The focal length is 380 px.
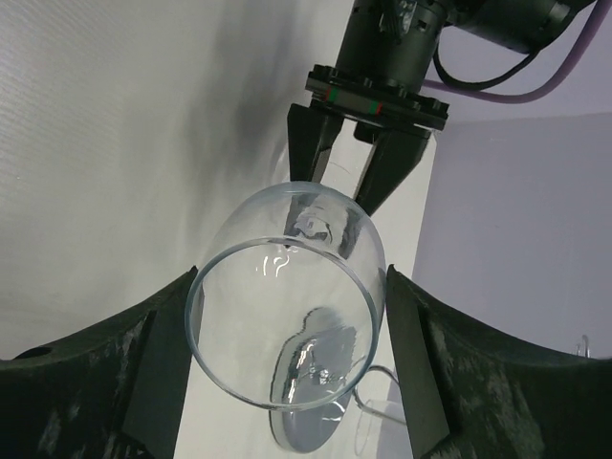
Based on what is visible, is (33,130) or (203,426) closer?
(33,130)

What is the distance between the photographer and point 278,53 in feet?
0.996

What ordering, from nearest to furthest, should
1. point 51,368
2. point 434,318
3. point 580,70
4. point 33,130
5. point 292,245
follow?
point 51,368
point 434,318
point 292,245
point 33,130
point 580,70

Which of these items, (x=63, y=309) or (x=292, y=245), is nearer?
(x=292, y=245)

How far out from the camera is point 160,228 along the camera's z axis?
225mm

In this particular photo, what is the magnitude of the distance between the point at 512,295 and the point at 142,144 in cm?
58.9

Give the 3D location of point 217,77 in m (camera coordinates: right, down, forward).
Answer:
(-0.061, -0.103, 0.251)

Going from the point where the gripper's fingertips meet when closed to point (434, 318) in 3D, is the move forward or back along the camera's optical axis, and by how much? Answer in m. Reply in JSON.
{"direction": "back", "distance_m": 0.054}

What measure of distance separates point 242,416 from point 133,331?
0.251 m

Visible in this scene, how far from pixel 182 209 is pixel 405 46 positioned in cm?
16.4

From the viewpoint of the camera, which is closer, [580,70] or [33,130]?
[33,130]

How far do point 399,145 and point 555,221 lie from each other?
1.726 feet

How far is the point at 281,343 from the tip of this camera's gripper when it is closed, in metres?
0.024

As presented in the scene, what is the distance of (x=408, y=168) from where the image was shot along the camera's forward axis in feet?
0.680

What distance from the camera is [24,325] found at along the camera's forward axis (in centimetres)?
16.8

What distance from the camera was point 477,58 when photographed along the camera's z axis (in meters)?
0.578

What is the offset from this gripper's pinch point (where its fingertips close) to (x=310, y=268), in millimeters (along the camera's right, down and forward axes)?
(7, -6, -11)

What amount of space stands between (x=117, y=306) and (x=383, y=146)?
17.1cm

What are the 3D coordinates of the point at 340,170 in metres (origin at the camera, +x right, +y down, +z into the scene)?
(0.035, -0.066, 0.410)

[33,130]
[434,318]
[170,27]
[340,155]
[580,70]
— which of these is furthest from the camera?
[580,70]

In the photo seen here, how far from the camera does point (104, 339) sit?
0.083 m

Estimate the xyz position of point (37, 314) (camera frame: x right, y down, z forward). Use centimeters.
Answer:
(-12.6, 3.8, 17.2)

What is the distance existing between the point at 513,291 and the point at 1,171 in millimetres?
647

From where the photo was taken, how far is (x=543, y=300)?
0.570 m

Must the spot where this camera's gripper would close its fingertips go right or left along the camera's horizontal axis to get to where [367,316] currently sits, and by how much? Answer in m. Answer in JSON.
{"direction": "right", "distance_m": 0.027}

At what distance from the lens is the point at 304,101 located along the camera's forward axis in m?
0.341

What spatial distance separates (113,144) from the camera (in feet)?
0.643
